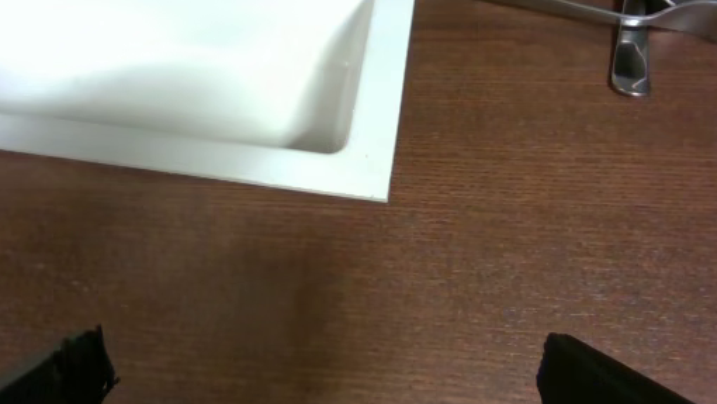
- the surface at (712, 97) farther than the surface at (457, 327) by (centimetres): 5.0
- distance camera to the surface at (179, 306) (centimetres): 19.0
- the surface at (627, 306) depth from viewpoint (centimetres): 19.7
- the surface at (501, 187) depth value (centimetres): 21.7
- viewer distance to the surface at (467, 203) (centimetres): 21.3
